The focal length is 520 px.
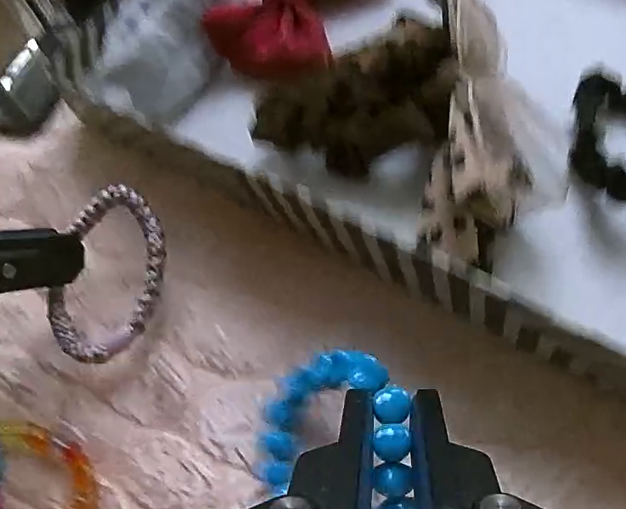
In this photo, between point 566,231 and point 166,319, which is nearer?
point 566,231

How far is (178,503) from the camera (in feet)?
0.499

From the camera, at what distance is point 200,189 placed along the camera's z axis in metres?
0.209

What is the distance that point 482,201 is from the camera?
0.143 meters

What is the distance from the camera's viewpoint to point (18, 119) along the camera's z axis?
0.270 metres

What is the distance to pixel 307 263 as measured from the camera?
0.180 m

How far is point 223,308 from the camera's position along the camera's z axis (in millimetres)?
181

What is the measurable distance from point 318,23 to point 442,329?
14.9cm

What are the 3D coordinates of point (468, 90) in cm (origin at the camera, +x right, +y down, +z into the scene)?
(4.9, -5.4, 15.8)

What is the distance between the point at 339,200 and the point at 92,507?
0.142 m

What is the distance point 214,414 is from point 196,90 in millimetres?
144

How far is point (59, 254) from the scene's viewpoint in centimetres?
17.3

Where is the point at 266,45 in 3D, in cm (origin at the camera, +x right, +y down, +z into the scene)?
(-2.3, -9.3, 22.0)

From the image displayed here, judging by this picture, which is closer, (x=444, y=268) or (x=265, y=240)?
(x=444, y=268)

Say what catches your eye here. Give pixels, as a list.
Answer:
- blue bead bracelet (320, 381)

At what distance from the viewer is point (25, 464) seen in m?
0.174

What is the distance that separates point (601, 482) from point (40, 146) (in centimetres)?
29.5

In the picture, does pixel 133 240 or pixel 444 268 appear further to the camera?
pixel 133 240
